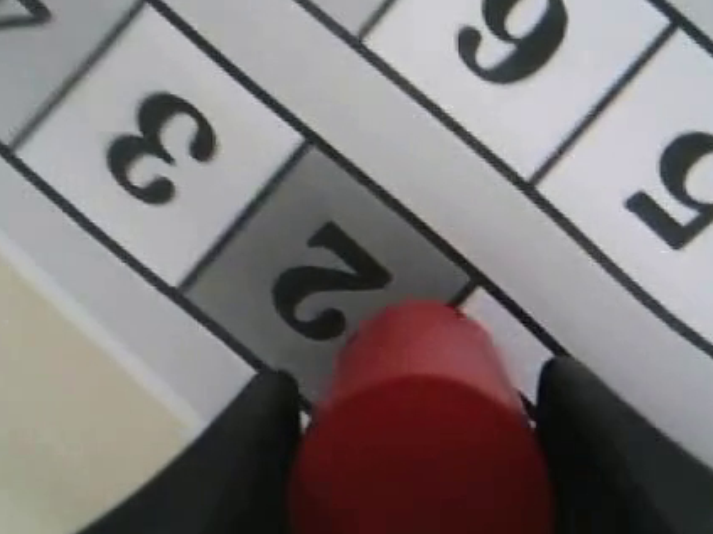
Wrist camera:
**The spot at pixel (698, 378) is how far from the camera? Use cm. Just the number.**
17.1

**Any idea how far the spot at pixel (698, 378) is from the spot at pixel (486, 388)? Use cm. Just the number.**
9.0

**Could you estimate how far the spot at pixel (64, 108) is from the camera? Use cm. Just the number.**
18.1

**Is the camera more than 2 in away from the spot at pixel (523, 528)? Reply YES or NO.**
YES

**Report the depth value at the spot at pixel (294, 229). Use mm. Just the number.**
178

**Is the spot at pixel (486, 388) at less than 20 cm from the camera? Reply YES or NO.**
YES

